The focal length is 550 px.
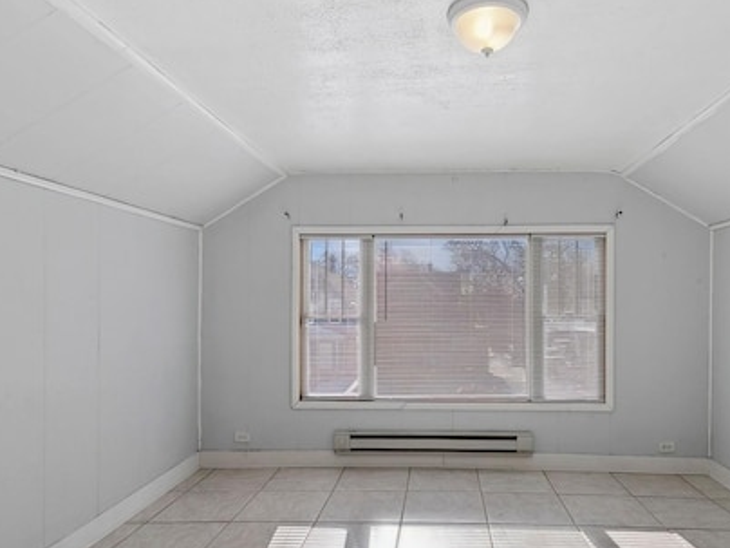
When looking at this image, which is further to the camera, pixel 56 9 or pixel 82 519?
pixel 82 519

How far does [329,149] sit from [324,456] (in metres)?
2.50

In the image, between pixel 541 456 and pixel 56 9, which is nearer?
pixel 56 9

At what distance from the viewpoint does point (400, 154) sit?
416 centimetres

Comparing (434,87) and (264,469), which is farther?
(264,469)

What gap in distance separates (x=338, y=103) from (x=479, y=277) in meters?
2.04

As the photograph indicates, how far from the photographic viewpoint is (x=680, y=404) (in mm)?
4186

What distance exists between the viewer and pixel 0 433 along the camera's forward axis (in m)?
2.69

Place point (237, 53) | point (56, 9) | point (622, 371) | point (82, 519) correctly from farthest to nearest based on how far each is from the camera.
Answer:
point (622, 371) → point (82, 519) → point (237, 53) → point (56, 9)

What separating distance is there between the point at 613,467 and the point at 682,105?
2857 millimetres

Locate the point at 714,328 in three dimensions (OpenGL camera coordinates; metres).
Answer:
(2.85, -0.44, -4.15)

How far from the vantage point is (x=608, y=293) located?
4.38 meters

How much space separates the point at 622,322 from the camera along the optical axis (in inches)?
170

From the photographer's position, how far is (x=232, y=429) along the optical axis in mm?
4692

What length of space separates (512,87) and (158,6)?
1.66 meters

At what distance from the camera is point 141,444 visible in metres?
3.85

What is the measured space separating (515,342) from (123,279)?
117 inches

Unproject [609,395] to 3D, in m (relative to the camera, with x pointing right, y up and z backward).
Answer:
(2.04, -1.01, -4.28)

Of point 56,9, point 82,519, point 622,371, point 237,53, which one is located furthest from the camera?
point 622,371

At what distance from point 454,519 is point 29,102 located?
3.15m

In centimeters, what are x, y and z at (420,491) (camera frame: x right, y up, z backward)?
(42, -162, -394)

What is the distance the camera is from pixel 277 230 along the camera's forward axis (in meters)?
4.78

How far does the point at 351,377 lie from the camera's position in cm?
470
